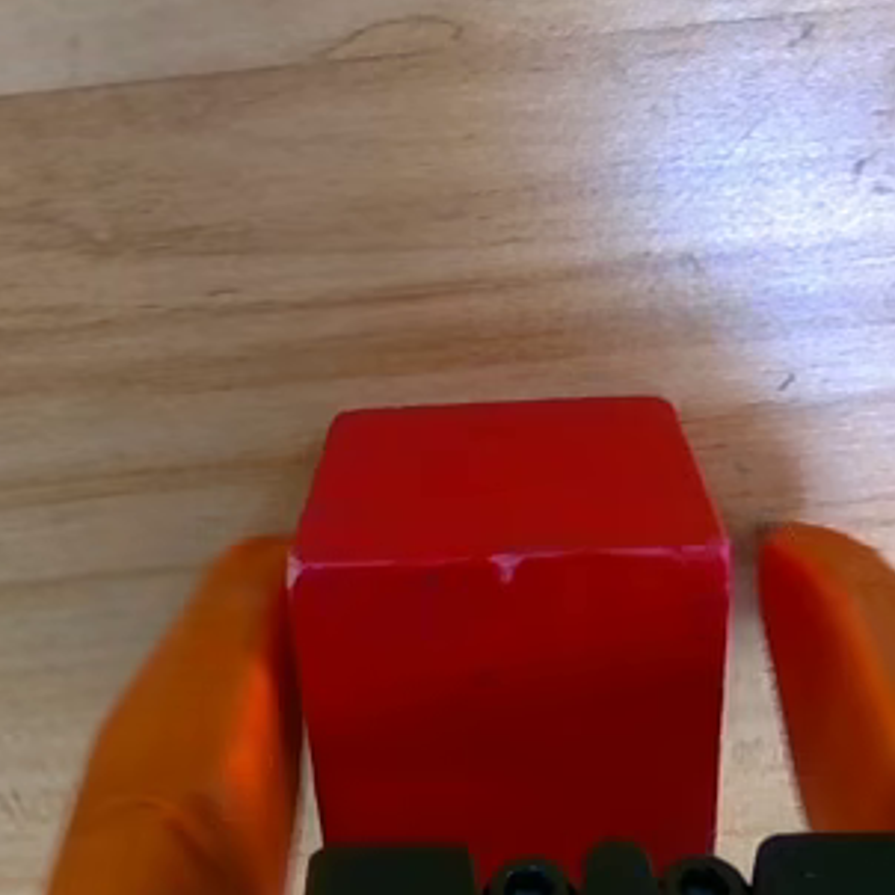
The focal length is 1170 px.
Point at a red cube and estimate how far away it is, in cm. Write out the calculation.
Position in the image: (505, 647)
Opposite edges: (294, 652), (726, 630)
Apparent size = sqrt((726 - 294)**2 + (652 - 630)**2) = 433 px
True size ~ 3.9 cm
Depth = focal length * true size / apparent size = 1170 * 3.9 / 433 = 10.5 cm
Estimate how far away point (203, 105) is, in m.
0.12
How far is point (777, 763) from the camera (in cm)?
16.2
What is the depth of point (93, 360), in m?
0.14
